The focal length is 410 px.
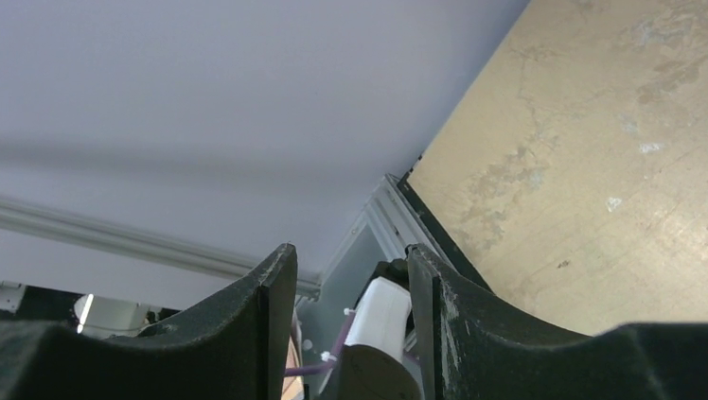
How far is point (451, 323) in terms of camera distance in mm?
87

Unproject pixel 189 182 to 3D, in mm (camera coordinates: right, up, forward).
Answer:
(-287, 30, 719)

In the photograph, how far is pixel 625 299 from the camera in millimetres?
418

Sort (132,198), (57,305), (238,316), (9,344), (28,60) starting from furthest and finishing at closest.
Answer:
(57,305) → (132,198) → (28,60) → (238,316) → (9,344)

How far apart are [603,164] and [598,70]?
5.25 inches

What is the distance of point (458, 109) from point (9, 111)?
687mm

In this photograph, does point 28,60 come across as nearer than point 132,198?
Yes

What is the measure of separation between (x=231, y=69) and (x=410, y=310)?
1.456 ft

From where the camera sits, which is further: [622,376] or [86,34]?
[86,34]

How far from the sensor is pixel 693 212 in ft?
1.289

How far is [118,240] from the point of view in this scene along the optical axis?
723 millimetres

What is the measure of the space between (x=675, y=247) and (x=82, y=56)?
75.0 cm

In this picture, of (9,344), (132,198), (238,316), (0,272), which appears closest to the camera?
(9,344)

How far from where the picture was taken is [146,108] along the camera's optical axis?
0.627m

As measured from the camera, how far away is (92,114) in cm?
61.1

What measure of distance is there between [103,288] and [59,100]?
0.408 m

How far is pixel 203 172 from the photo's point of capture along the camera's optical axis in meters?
0.714

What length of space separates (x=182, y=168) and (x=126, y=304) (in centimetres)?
66.0

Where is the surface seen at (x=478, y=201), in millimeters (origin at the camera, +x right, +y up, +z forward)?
(189, -3, 623)

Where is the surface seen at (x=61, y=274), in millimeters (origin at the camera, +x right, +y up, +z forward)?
(-558, -143, 776)

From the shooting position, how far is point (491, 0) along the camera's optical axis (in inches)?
27.03

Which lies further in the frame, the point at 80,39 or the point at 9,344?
the point at 80,39

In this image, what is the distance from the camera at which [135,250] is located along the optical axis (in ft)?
2.421
